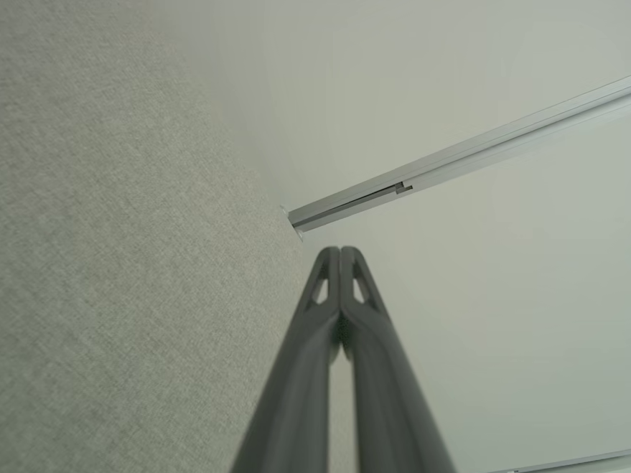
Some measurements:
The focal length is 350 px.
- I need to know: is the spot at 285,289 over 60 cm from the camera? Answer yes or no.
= No
